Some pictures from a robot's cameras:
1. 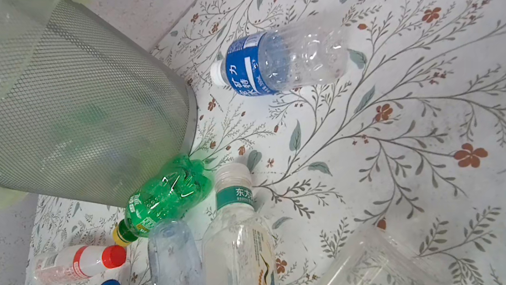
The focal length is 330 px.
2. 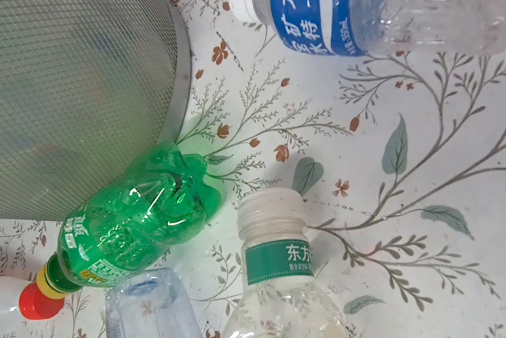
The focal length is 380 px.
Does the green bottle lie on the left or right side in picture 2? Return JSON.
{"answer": "left"}
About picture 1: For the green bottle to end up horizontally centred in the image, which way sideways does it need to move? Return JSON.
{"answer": "right"}
